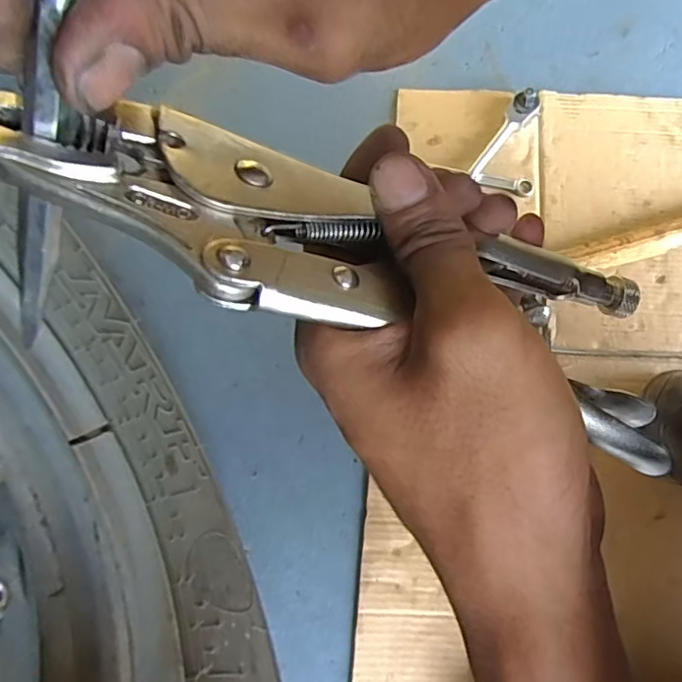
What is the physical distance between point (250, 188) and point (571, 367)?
0.47m

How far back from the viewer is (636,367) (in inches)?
21.30

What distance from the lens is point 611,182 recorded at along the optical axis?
61.6 centimetres

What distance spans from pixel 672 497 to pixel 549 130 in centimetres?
44.2

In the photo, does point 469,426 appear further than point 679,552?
No

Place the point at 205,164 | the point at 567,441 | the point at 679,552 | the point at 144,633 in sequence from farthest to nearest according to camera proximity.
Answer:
the point at 679,552 > the point at 144,633 > the point at 205,164 > the point at 567,441

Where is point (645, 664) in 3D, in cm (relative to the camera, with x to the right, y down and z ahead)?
(26.4, 28.2, 45.8)

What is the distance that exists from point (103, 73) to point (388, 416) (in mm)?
101

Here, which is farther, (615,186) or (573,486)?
(615,186)

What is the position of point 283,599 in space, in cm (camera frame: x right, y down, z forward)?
(-4.5, 23.4, 54.5)

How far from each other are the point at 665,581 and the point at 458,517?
46.8 centimetres

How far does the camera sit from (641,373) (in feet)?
1.76

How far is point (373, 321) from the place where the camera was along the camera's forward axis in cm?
16.2

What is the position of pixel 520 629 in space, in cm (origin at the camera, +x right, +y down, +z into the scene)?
(4.5, 7.1, 13.6)

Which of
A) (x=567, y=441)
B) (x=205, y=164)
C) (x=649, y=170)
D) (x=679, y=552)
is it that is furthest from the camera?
(x=649, y=170)

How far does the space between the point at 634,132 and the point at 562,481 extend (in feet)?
2.13

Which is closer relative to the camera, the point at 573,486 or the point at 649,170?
the point at 573,486

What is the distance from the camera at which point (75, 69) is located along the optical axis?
0.13 m

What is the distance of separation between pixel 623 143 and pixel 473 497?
64.6 cm

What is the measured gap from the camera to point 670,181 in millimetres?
601

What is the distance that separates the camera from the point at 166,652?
0.36 m

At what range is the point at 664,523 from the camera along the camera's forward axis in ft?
1.63

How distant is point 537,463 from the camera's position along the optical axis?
0.13 m
